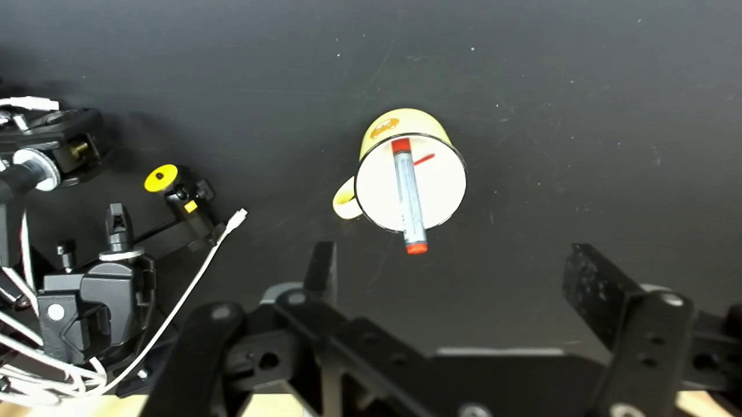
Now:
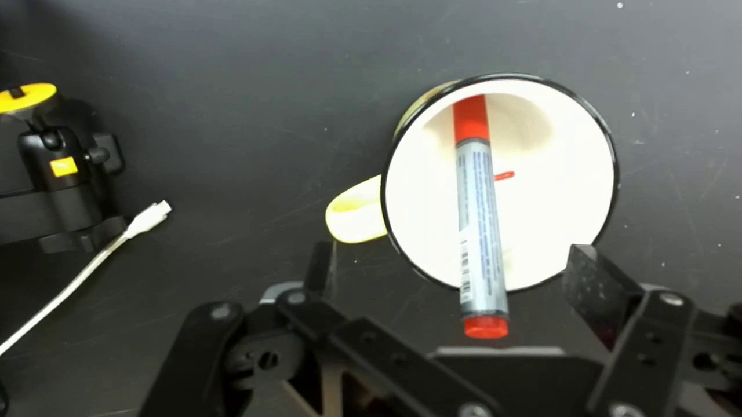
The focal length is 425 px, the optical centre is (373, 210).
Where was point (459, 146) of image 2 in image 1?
[394, 155]
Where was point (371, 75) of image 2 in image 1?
[341, 116]
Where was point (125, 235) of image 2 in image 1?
[225, 232]
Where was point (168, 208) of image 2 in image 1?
[245, 212]
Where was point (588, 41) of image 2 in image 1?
[460, 72]
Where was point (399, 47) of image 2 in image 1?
[353, 98]
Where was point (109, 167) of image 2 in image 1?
[208, 198]
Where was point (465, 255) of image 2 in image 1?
[403, 216]
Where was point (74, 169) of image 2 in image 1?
[195, 206]
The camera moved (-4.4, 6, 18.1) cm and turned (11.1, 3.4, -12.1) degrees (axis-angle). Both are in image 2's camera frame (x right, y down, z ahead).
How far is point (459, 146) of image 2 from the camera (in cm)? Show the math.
Match in image 1: (394, 155)
Lens distortion: small
With the camera's turn undone = (394, 155) rotated by (-11.1, -3.4, 12.1) degrees = (371, 240)
Shift in y = 240 − 146 = 94 px
Pixels from centre = 240 − 210 = 30 px
Depth = (focal length × move down − pixels from centre × move ahead) ÷ shift = (425 × 6 − 30 × 18.1) ÷ 94 = (2550 − 543) ÷ 94 = 2007 ÷ 94 = 21.4 cm
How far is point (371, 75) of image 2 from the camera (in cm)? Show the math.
Match in image 1: (341, 116)
Lens distortion: small
With the camera's turn undone = (341, 116) rotated by (-11.1, -3.4, 12.1) degrees = (328, 192)
Shift in y = 192 − 75 = 117 px
Pixels from centre = 192 − 210 = -18 px
Depth = (focal length × move down − pixels from centre × move ahead) ÷ shift = (425 × 6 − (-18) × 18.1) ÷ 117 = (2550 − (-325.8)) ÷ 117 = 2875.8 ÷ 117 = 24.6 cm
